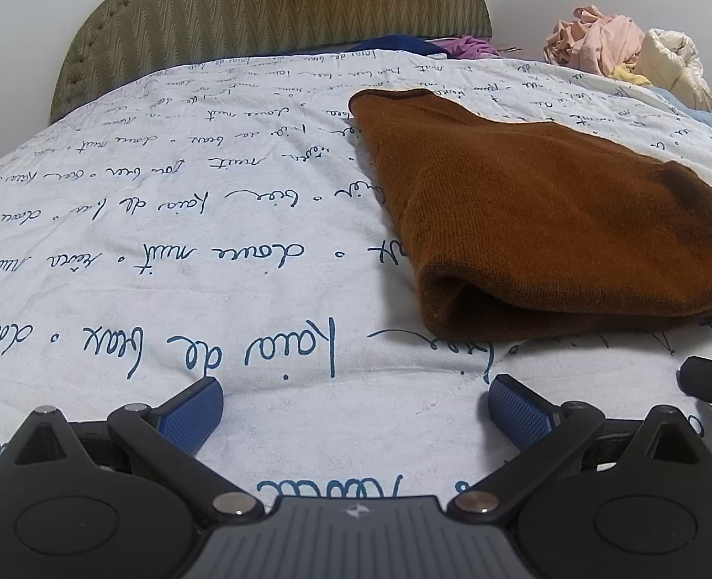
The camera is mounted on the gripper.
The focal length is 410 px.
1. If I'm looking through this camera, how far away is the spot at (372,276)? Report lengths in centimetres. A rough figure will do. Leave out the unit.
19
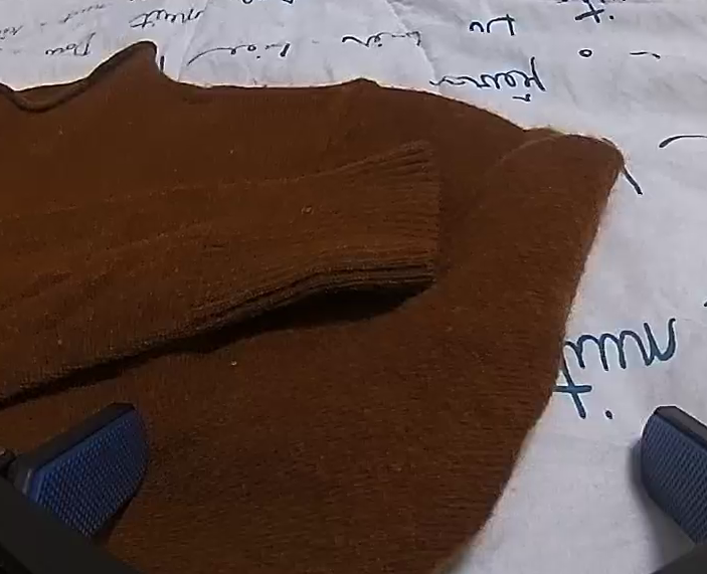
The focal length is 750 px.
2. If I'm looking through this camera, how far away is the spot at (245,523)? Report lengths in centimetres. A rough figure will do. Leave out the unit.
12
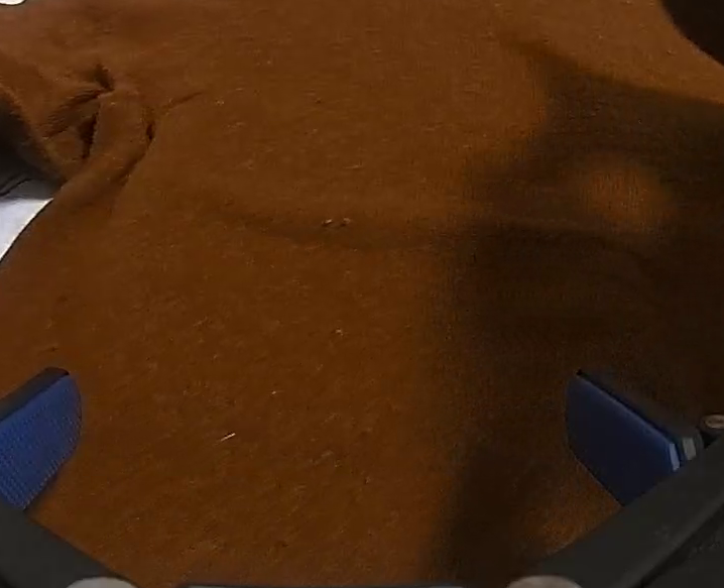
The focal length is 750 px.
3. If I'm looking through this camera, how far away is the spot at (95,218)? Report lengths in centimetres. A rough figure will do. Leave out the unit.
21
